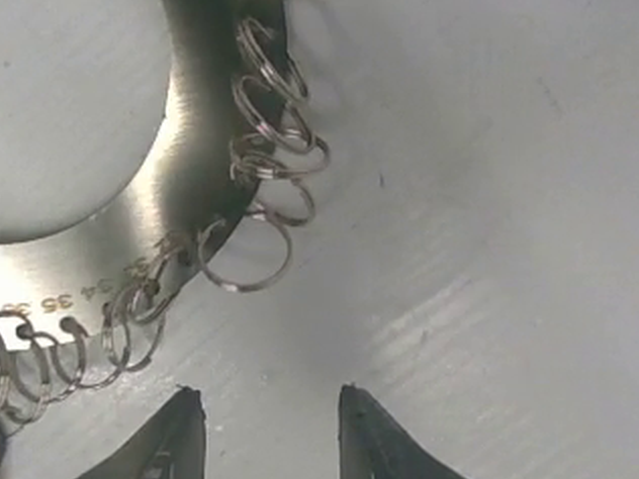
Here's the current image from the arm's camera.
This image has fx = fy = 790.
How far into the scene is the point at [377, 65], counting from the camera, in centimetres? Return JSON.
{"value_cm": 19.1}

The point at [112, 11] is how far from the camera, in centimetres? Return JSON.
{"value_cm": 18.5}

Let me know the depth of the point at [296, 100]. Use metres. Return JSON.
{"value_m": 0.190}

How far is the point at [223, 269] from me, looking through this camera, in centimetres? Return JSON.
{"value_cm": 19.7}

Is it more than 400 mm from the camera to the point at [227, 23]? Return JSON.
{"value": false}

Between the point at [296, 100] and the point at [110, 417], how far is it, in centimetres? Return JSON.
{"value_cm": 9.4}

